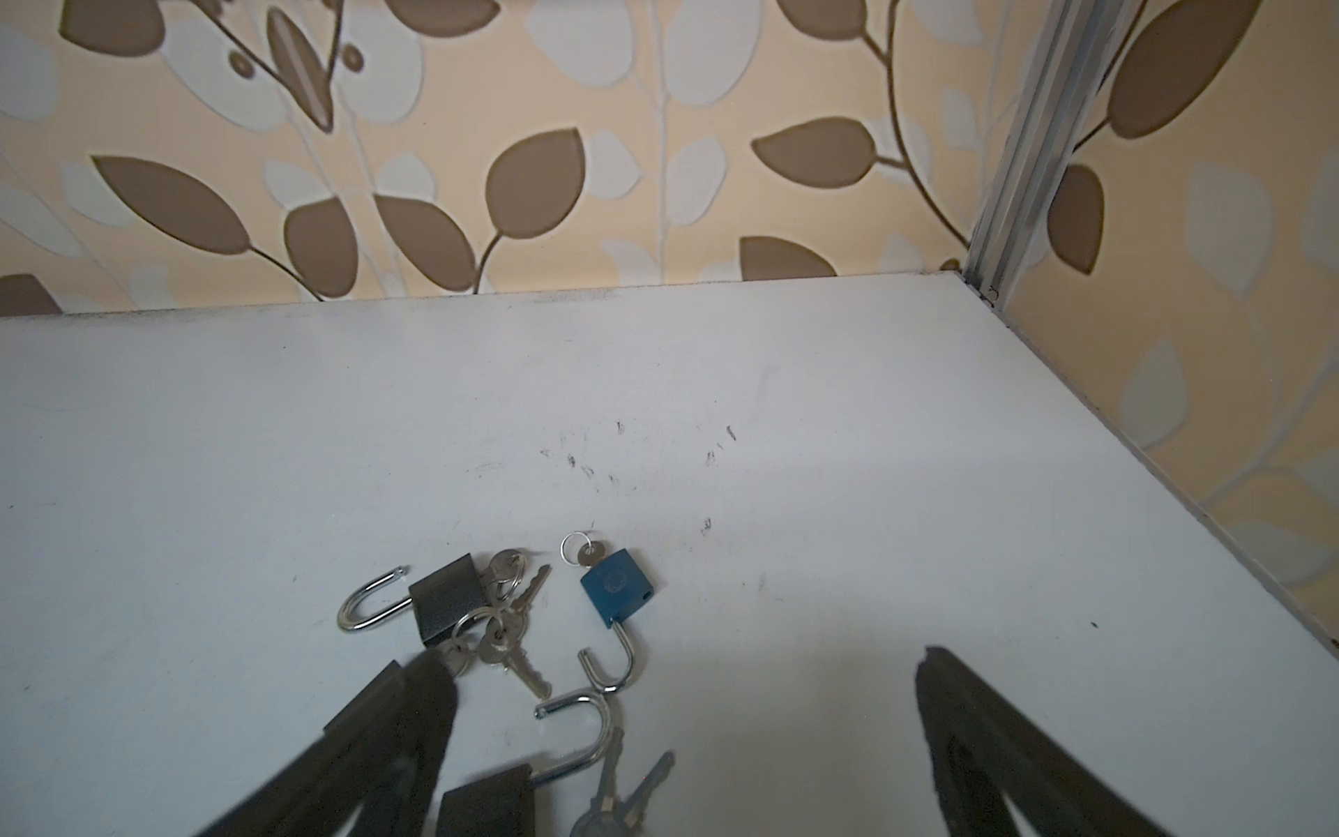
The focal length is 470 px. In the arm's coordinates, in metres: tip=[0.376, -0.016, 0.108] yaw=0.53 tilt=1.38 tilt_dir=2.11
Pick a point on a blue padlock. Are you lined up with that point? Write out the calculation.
Blue padlock: pixel (616, 582)
Where the gripper would land if it went straight down: (689, 823)
Error right in the picture ≈ -0.031 m
Error up in the picture ≈ 0.077 m
Picture right, in the arm's axes = (cos(yaw), sin(yaw)) = (cos(0.53), sin(0.53)) = (0.863, 0.506)
Picture up, in the arm's axes = (-sin(yaw), cos(yaw)) = (-0.506, 0.863)
Move = error right × picture right + error up × picture up = -0.031 × (0.863, 0.506) + 0.077 × (-0.506, 0.863) = (-0.066, 0.051) m
New position = tip + move = (0.376, -0.016) + (-0.066, 0.051) = (0.310, 0.035) m
Length of the move = √((-0.066)² + 0.051²) = 0.083 m
Lined up (within 0.02 m)? 0.083 ≥ 0.02, so no
